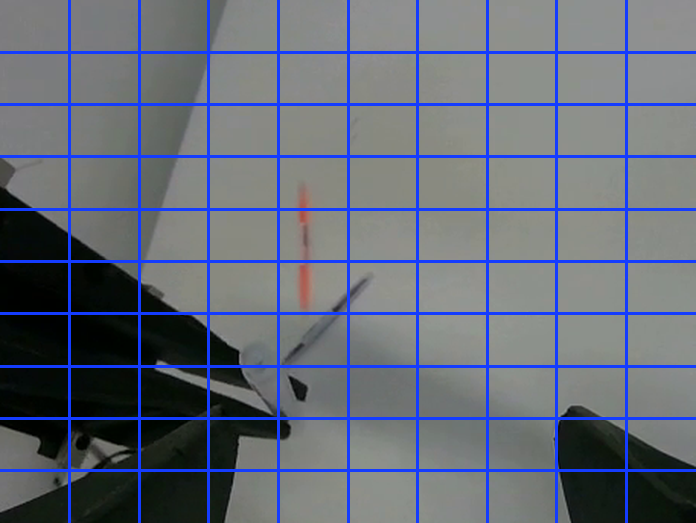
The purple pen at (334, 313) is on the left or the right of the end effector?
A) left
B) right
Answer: A)
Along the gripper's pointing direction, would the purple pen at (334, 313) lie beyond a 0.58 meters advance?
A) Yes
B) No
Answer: B)
